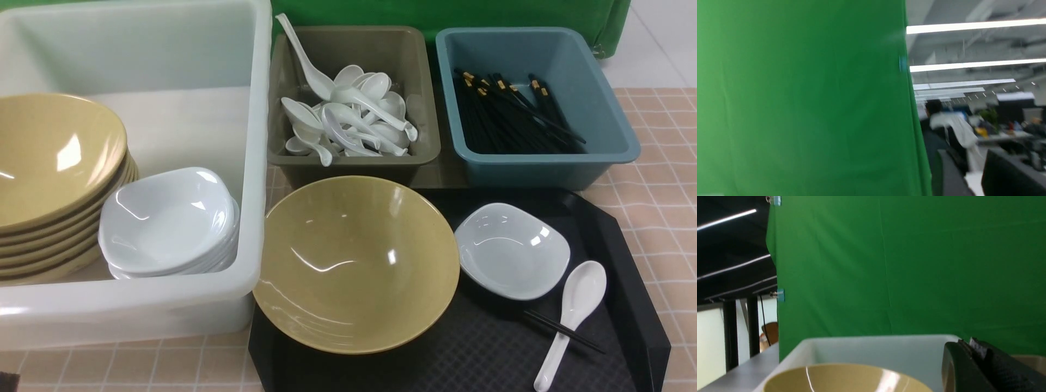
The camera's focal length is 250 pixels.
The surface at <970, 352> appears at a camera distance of 10.2 cm.
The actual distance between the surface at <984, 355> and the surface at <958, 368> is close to 1.4 cm.
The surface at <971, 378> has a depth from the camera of 8.5 cm.
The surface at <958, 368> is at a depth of 9.3 cm.
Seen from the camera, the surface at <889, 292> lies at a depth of 53.5 cm.
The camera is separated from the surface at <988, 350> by 10.3 cm.
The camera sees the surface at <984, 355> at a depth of 9.9 cm.
